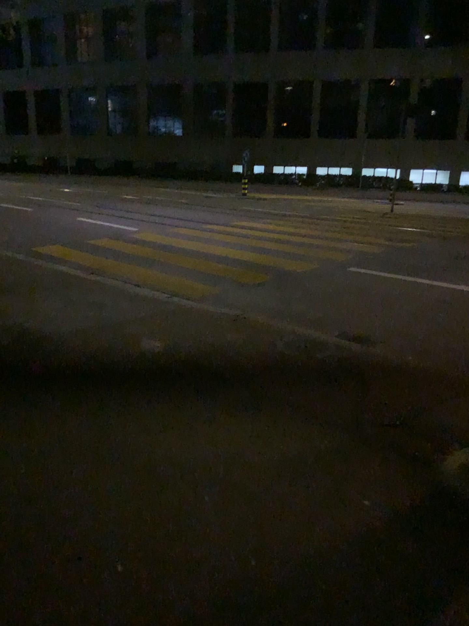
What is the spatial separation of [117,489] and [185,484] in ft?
1.06

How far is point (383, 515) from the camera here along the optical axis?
2.27 metres

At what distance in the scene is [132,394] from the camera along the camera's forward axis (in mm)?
3582

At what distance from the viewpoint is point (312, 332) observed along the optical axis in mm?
4992

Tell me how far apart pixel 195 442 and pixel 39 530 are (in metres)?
0.97

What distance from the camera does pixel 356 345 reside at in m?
4.69

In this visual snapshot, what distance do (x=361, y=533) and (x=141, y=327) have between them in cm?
324

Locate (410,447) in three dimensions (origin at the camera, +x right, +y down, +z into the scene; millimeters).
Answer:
(973, 777, 2850)

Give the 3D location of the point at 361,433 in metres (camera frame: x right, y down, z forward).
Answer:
(0.75, 0.74, 3.02)

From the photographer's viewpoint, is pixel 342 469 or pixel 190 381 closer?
pixel 342 469

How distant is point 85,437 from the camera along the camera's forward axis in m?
2.93

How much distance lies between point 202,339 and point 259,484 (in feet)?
7.52

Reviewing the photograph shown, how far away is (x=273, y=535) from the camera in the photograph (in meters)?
2.15

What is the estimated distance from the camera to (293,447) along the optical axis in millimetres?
2854

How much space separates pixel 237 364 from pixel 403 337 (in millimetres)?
1772

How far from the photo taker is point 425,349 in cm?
458

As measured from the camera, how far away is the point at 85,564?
77.6 inches

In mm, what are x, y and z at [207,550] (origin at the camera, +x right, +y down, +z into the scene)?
(-103, 970, 2061)

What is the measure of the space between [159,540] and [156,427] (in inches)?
39.5
